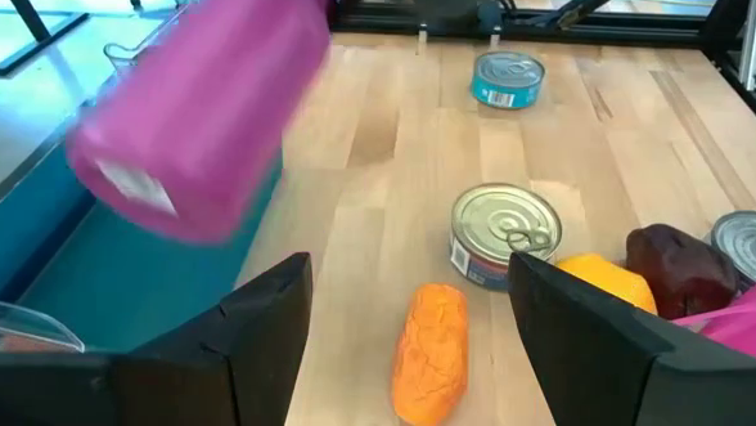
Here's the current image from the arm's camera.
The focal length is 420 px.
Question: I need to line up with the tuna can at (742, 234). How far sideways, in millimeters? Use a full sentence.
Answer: The TCP must translate sideways to align with the tuna can at (742, 234), by 298 mm right.

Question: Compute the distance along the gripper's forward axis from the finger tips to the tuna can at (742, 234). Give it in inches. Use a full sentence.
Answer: Measured along the approach axis, the fingertips are short of the tuna can at (742, 234) by 8.4 in.

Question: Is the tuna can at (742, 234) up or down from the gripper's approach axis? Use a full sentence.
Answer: To aim directly at the tuna can at (742, 234), the end effector must shift, in its own frame, down.

